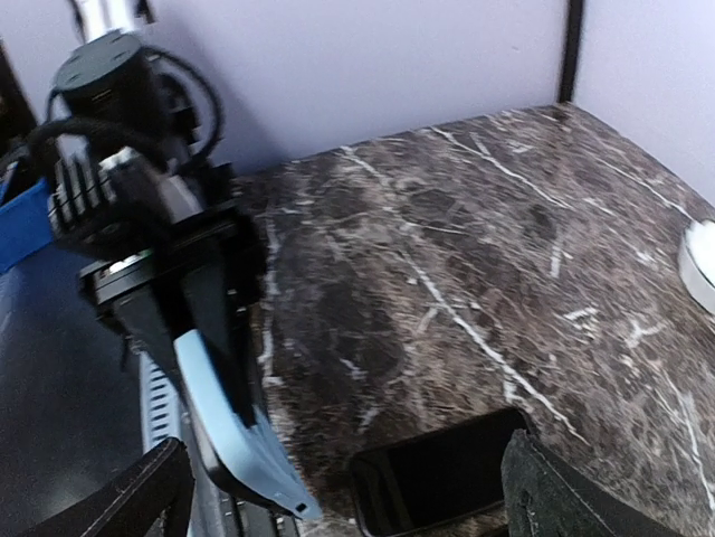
I want the depth gap: how far behind point <651, 263> is point <379, 26>? [millimetres]
Answer: 162
Range to point <182, 369>? [millimetres]
Answer: 138
Which one is closer to the lens, point <356, 188> or point <315, 133>, in this image?
Answer: point <356, 188>
Quick one: depth of point <553, 169>? [millimetres]
Answer: 507
How far off is point <671, 228> from whoever took this picture? [millimetres]
Answer: 397
For the log: distance between point <553, 169> and point <356, 188>? [millimetres]
Answer: 300
